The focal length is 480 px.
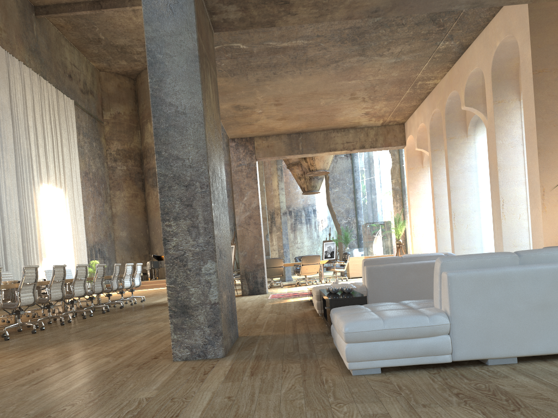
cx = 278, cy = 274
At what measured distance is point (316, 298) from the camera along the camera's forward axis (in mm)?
6351

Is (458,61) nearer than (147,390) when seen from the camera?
No

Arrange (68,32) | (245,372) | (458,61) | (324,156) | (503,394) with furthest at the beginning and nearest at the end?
(68,32), (324,156), (458,61), (245,372), (503,394)

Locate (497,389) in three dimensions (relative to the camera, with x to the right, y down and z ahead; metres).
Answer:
(1.17, 0.62, 2.56)

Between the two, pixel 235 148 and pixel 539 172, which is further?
pixel 235 148

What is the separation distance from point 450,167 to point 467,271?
6316mm

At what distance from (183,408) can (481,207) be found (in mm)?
29867

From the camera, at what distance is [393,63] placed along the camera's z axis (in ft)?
25.6

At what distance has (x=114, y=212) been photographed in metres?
25.5

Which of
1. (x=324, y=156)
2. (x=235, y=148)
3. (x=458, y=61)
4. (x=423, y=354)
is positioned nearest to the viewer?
(x=423, y=354)

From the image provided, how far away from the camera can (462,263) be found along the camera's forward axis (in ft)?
10.4

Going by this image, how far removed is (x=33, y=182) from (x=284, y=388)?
17506mm

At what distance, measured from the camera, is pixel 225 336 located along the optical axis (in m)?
4.22

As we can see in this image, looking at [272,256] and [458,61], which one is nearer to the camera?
[458,61]

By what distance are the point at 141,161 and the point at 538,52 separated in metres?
24.1

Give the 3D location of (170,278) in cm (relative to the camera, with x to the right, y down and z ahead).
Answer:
(-92, 4, 405)

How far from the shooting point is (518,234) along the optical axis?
679 centimetres

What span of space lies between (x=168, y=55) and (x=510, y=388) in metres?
3.57

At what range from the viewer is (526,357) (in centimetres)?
320

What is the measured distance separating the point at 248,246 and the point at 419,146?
4567 millimetres

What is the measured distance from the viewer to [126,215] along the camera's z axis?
25878mm

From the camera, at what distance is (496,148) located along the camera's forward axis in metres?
6.76

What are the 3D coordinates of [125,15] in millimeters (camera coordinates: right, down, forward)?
(-6418, -10815, 20036)
